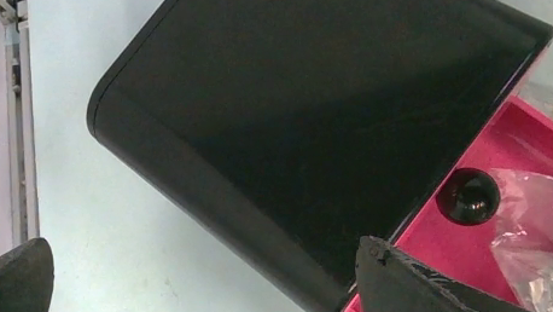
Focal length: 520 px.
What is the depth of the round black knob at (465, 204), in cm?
26.0
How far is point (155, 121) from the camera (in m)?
0.298
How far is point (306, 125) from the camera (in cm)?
27.2
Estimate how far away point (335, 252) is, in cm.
25.3
